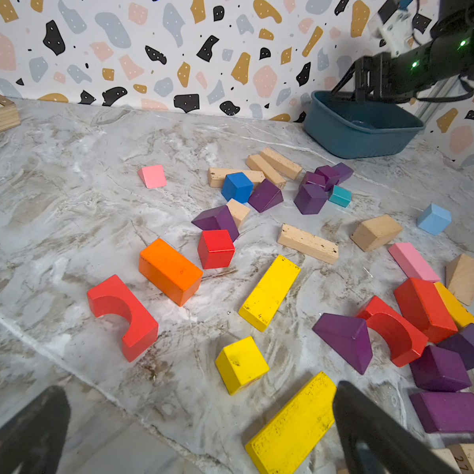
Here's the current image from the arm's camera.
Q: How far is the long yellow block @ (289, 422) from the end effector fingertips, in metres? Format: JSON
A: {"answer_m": 0.138}
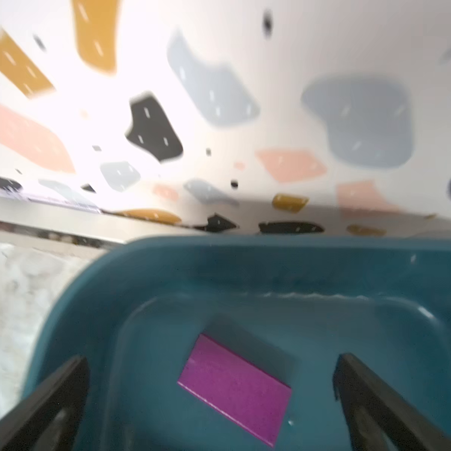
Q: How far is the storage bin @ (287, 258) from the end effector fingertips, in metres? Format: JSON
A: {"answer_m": 0.065}
